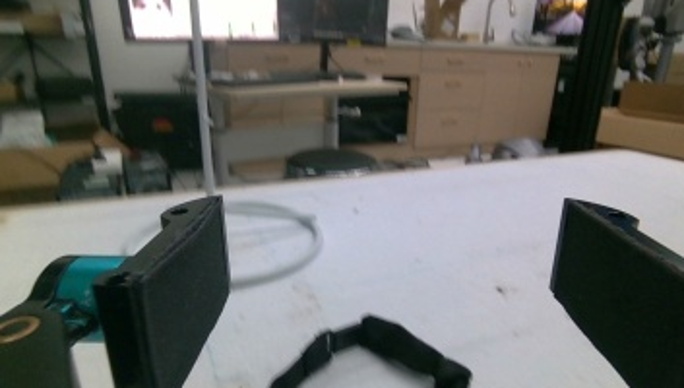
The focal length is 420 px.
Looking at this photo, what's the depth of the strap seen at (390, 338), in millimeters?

193 millimeters

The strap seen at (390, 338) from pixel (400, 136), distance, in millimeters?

3053 millimeters

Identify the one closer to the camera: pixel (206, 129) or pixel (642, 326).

pixel (642, 326)

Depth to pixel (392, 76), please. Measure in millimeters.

2931 millimeters

